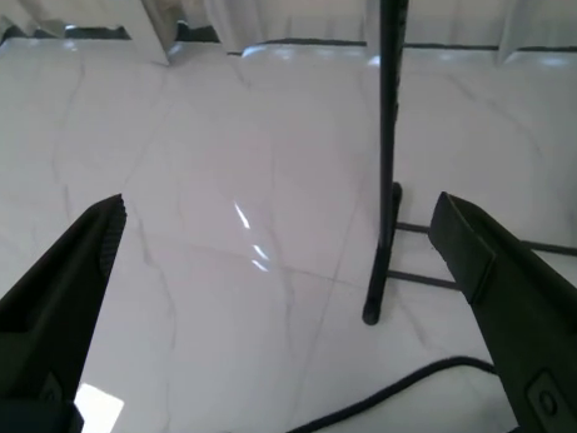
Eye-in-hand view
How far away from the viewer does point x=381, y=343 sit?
100.3 centimetres

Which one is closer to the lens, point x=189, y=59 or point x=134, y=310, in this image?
point x=134, y=310

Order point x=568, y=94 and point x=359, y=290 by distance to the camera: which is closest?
point x=359, y=290

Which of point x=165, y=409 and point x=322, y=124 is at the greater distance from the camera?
point x=322, y=124

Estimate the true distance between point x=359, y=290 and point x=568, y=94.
87.7 centimetres

